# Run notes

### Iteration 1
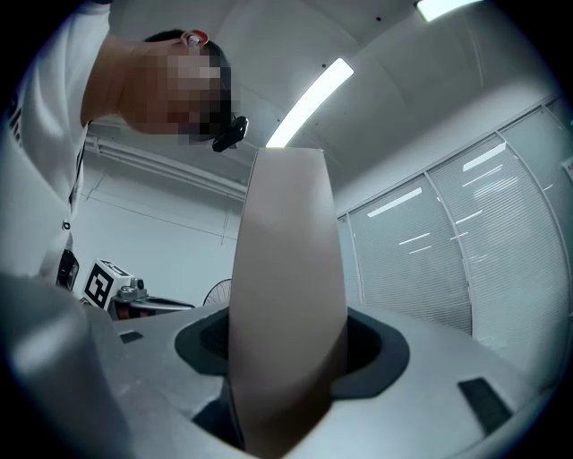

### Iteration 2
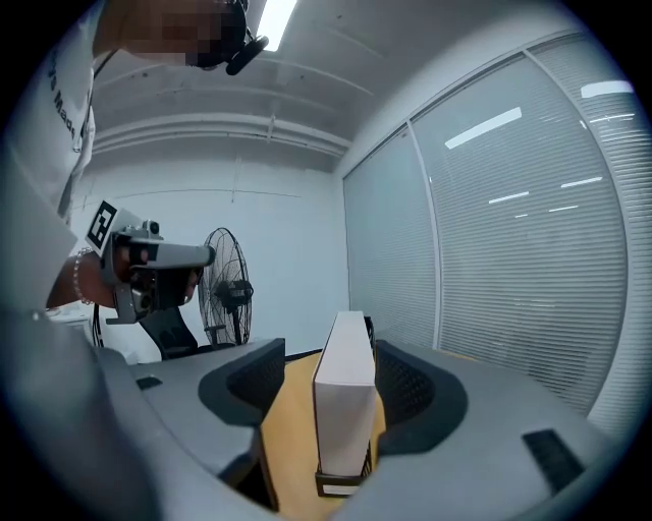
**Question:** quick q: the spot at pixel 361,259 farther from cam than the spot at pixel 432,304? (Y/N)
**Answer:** Y

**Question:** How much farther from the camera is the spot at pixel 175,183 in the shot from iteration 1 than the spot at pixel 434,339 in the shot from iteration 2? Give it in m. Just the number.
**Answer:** 1.01

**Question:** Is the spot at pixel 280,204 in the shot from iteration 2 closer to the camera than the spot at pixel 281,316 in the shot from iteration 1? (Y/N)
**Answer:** N

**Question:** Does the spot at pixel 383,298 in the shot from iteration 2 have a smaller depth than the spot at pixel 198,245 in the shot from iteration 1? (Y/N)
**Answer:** Y

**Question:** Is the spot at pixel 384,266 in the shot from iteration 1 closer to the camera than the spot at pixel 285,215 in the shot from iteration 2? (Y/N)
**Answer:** Y

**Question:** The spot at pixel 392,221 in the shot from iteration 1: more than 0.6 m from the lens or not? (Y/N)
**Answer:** Y

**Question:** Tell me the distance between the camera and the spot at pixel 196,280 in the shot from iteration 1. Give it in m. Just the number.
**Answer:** 1.68

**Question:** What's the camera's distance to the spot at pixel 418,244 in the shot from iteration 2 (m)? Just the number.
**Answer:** 1.06

